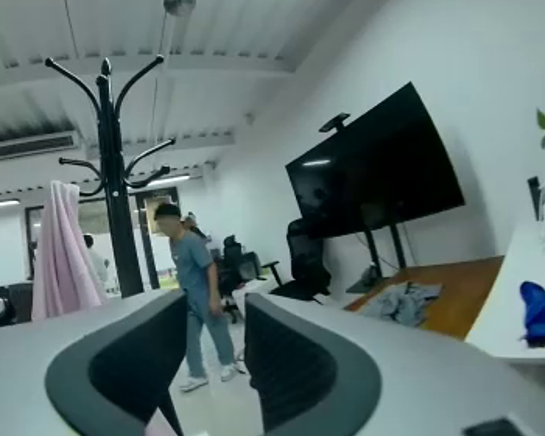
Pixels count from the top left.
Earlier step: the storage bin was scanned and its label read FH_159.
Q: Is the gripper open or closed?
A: It's open
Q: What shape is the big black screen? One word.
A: Rectangular
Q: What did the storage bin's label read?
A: FH_159
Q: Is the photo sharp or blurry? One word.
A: Blurry
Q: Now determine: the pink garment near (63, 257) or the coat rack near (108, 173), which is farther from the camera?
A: The coat rack.
